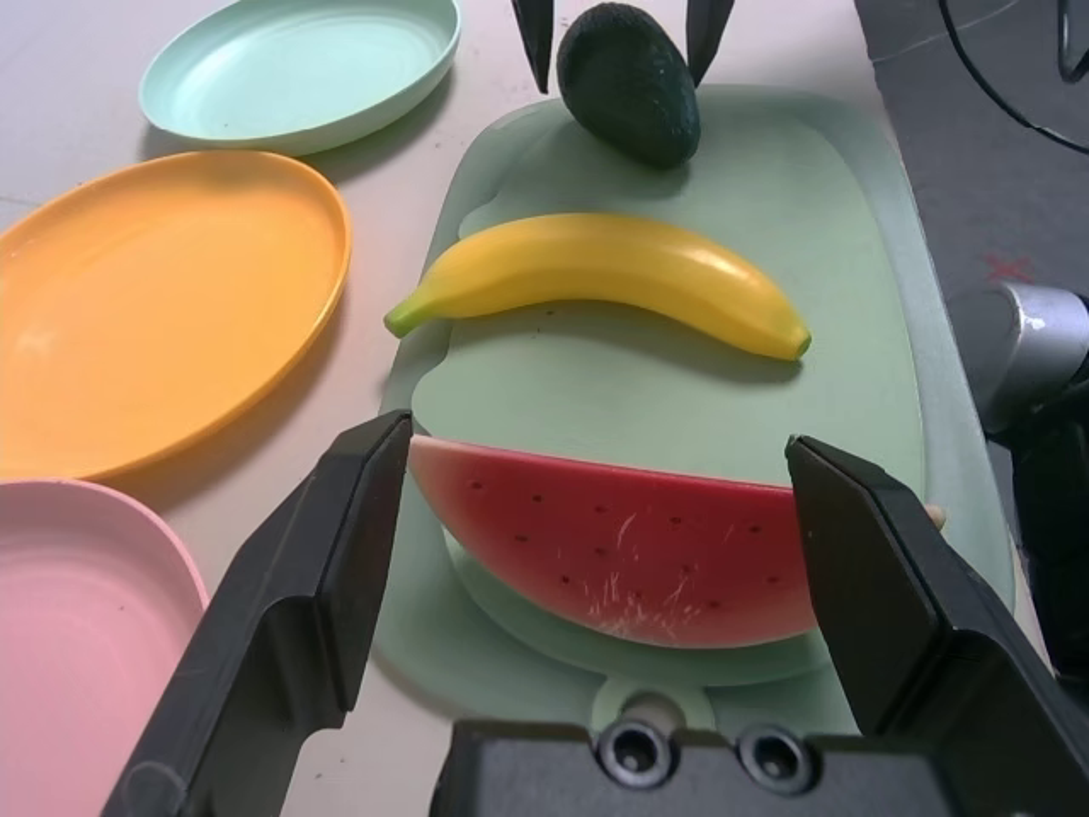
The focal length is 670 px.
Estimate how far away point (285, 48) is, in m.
0.455
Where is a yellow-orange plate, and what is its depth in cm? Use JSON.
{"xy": [172, 285], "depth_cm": 32.5}
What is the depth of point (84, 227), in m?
0.349
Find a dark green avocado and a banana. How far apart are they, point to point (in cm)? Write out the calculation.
Dark green avocado: at (625, 80), depth ≈ 31.2 cm
Banana: at (652, 264), depth ≈ 25.0 cm
Difference across the image ≈ 9.9 cm
Depth difference = 31.2 - 25.0 = 6.2 cm
Distance = √(difference across the image² + depth difference²) = √(9.9² + 6.2²) = 11.7 cm
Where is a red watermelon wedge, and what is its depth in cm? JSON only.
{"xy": [671, 560], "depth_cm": 15.1}
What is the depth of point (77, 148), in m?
0.416
